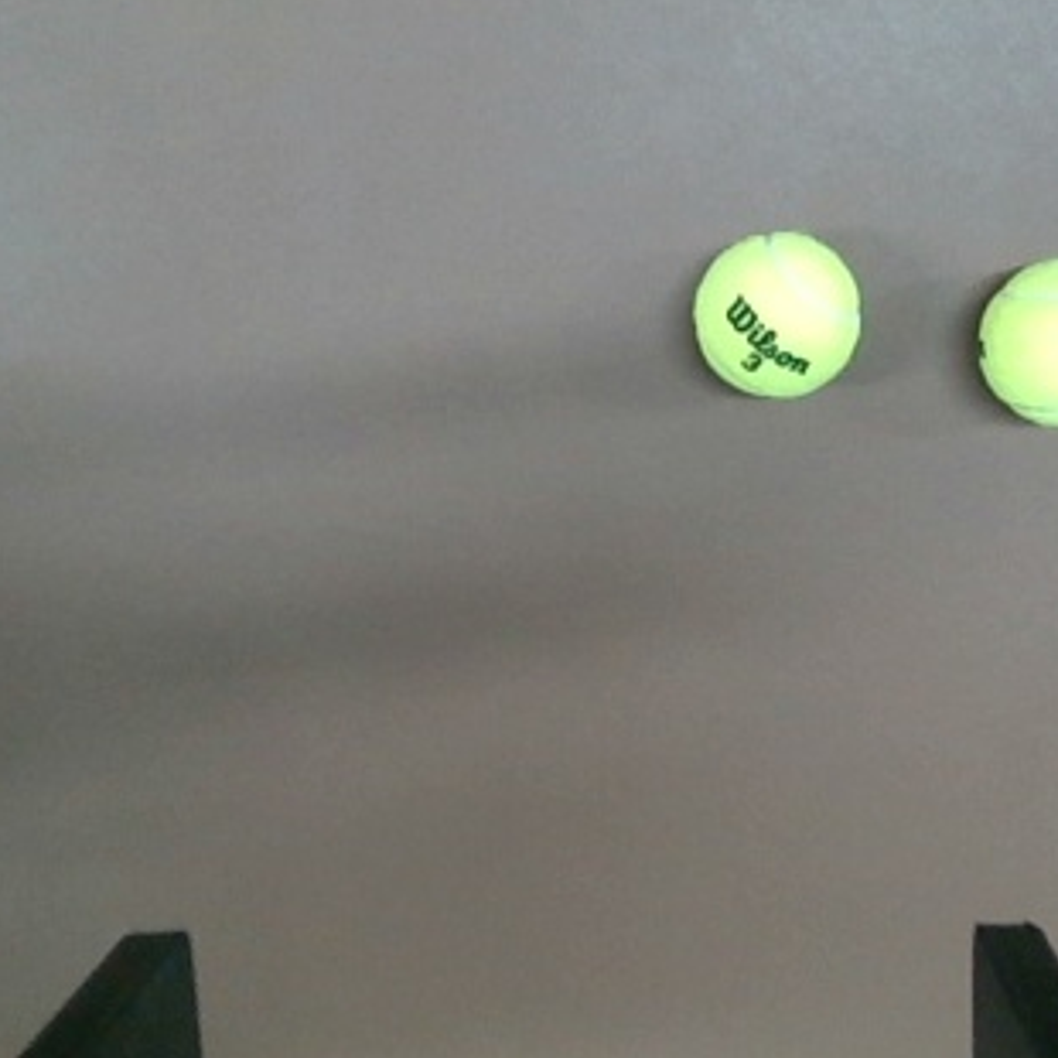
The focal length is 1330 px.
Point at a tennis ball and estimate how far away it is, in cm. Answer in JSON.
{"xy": [776, 295], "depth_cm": 51.3}
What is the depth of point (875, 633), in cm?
60.5
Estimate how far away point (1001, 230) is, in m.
0.56
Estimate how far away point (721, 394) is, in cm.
58.3
